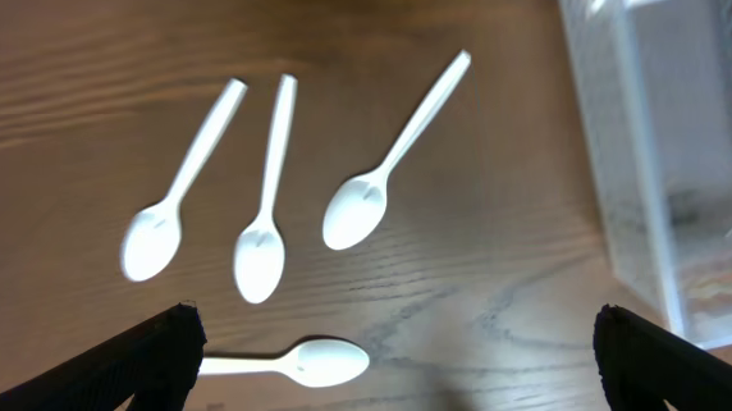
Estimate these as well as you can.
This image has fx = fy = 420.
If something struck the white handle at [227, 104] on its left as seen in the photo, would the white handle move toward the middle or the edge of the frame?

the middle

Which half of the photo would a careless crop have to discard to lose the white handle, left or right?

left

